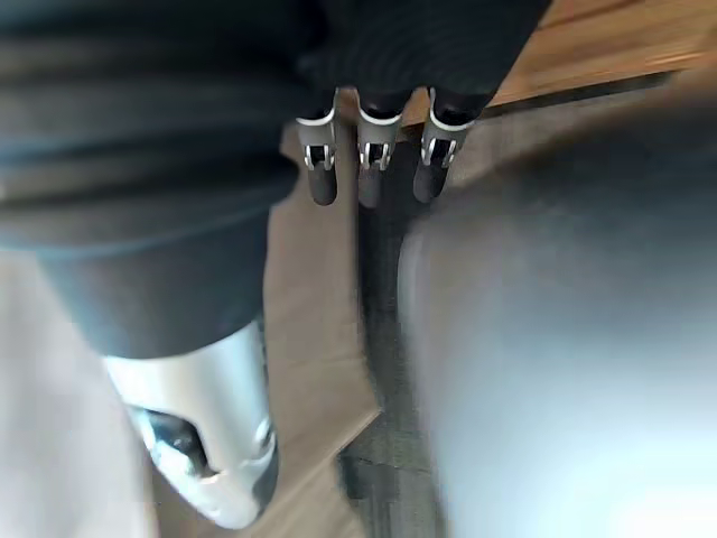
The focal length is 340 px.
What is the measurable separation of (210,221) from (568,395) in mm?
102

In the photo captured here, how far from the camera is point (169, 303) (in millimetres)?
62

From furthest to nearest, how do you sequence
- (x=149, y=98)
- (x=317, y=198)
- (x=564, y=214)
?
1. (x=317, y=198)
2. (x=564, y=214)
3. (x=149, y=98)

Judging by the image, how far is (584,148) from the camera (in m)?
0.100

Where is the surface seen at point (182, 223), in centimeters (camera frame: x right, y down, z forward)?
(-2.7, -0.9, 5.4)

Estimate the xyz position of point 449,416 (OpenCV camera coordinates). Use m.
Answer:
(0.038, 0.050, 0.126)

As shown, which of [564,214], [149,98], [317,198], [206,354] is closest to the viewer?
[149,98]

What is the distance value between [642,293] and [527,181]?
0.151ft

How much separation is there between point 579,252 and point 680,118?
1.65 inches

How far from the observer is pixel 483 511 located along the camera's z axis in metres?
0.114

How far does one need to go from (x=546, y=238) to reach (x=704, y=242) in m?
0.035

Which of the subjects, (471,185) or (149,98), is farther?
(471,185)

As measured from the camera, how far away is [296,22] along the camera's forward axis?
0.169ft

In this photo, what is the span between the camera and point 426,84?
75 millimetres

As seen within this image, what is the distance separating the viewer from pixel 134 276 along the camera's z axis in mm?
57

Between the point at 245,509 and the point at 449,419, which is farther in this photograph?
the point at 449,419

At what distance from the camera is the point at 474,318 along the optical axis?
11.9 cm

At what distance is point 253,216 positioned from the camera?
64mm

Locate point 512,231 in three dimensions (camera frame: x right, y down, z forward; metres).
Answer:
(0.053, -0.017, 0.111)

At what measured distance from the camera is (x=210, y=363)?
0.234 feet

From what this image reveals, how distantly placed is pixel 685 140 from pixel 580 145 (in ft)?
0.077

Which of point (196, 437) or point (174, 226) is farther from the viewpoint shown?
point (196, 437)

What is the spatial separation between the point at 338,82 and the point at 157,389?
0.240 ft
